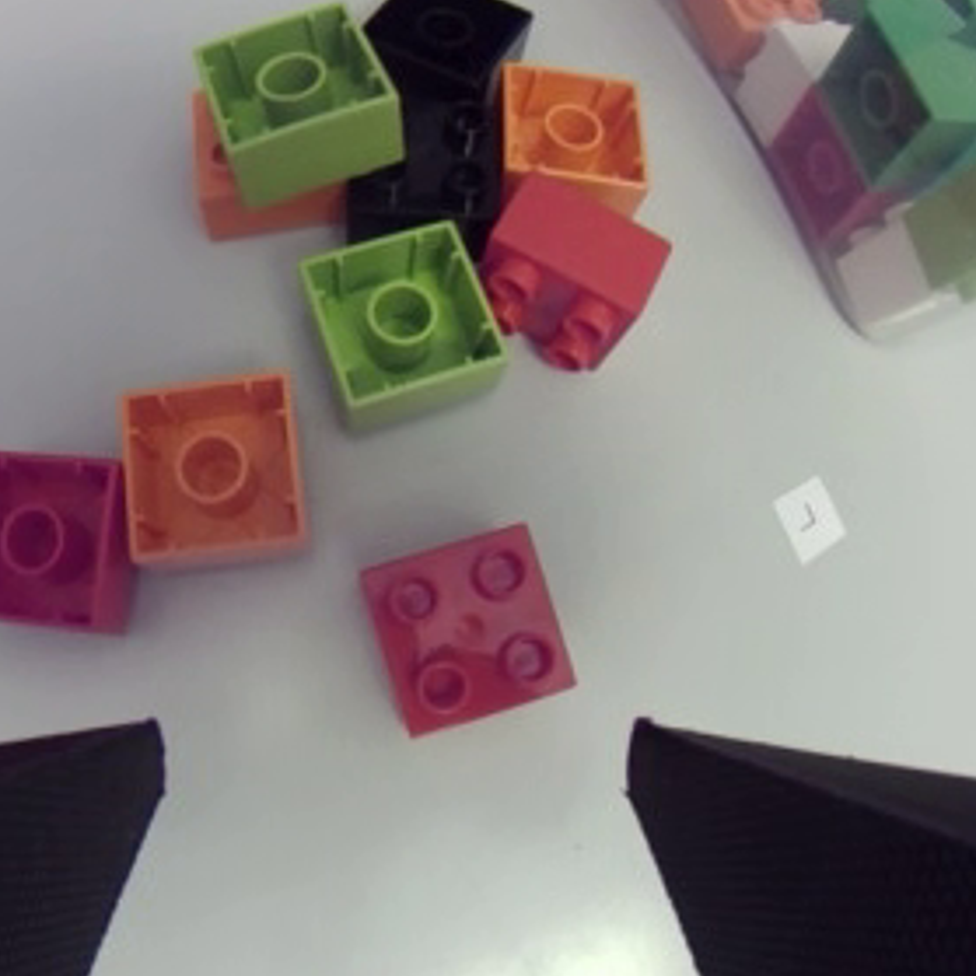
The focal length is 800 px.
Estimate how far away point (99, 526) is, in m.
0.142
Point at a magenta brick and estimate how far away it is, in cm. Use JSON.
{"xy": [40, 533], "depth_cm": 14.0}
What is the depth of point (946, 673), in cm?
16.5
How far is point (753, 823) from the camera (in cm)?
7.2
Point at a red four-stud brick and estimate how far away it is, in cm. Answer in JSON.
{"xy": [467, 627], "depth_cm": 14.0}
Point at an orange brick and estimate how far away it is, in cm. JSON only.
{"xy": [211, 463], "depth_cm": 14.6}
